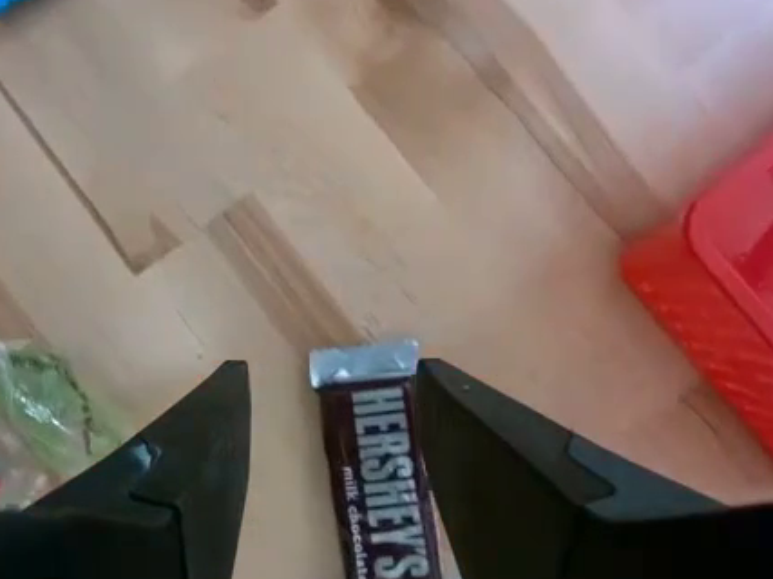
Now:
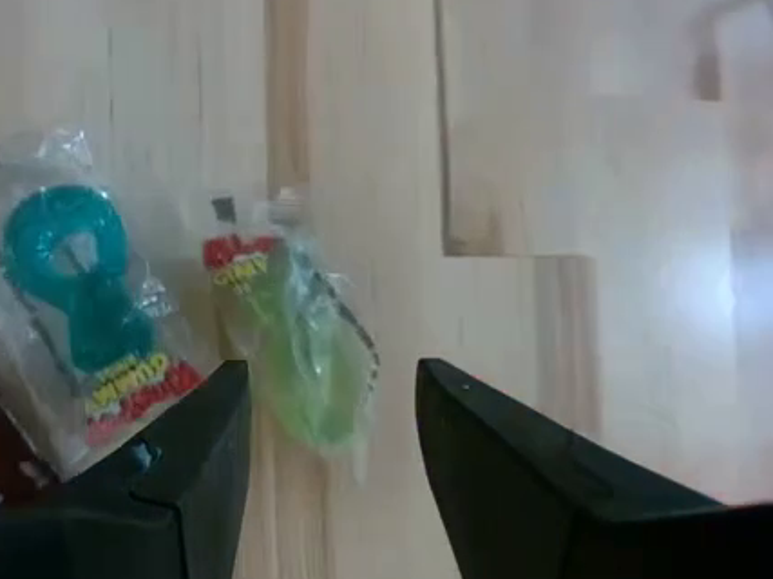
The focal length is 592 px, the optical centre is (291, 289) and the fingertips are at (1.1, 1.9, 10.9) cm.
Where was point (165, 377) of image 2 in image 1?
out of view
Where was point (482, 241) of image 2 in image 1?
[156, 245]
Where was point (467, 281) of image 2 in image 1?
[164, 280]
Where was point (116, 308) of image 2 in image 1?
out of view
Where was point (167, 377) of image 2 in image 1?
out of view
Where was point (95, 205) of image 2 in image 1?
out of view
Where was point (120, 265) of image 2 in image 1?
out of view
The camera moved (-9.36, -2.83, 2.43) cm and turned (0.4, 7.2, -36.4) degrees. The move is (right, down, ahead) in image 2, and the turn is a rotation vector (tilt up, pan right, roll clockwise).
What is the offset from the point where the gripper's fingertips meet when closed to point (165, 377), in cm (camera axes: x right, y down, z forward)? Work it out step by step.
Same point in image 1: out of view, so can't triangulate
Depth: about 12.3 cm
Right of the camera = (x - centre x) * depth / focal length = (165 - 291) * 12.3 / 592 = -2.6 cm
Down from the camera = (y - centre y) * depth / focal length = (377 - 289) * 12.3 / 592 = 1.8 cm
Offset = (right, down, depth) - fingertips = (-2.6, 1.8, 12.3) - (1.1, 1.9, 10.9) = (-3.7, -0.1, 1.4) cm
Would the fingertips close on that exact spot? maybe
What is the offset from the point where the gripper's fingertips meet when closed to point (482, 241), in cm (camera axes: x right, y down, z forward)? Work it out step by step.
Same point in image 1: (156, 245)
Lens distortion: small
Corrected for the turn = (156, 245) rotated by (-0.4, -7.2, 36.4) degrees = (134, 150)
Disparity in x = 134 - 482 = -348 px
Pixels from centre = 134 - 291 = -157 px
Depth = (focal length * move right - pixels from centre * move ahead) / disparity = (592 * (-9.36) - (-157) * 2.43) / (-348) = (-5541.12 - (-381.51)) / (-348) = -5159.61 / (-348) = 14.8 cm
Right of the camera = (x - centre x) * depth / focal length = (482 - 291) * 14.8 / 592 = 4.8 cm
Down from the camera = (y - centre y) * depth / focal length = (241 - 289) * 14.8 / 592 = -1.2 cm
Offset = (right, down, depth) - fingertips = (4.8, -1.2, 14.8) - (1.1, 1.9, 10.9) = (3.7, -3.1, 3.9) cm
Would the fingertips close on that exact spot? no
